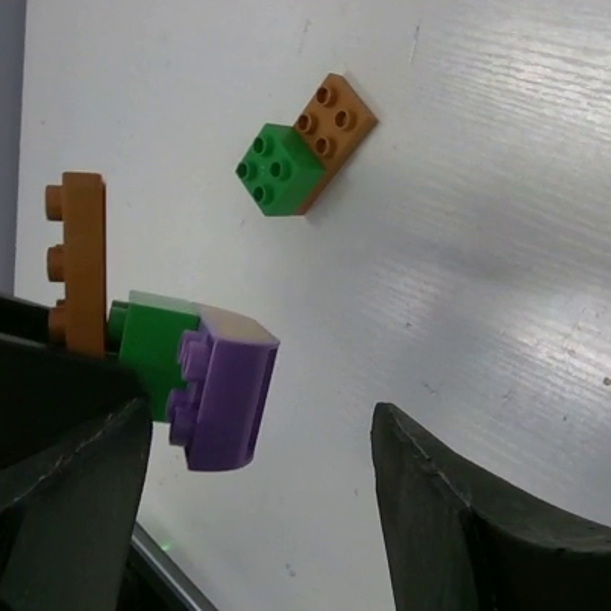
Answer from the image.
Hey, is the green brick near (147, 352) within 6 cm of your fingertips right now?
Yes.

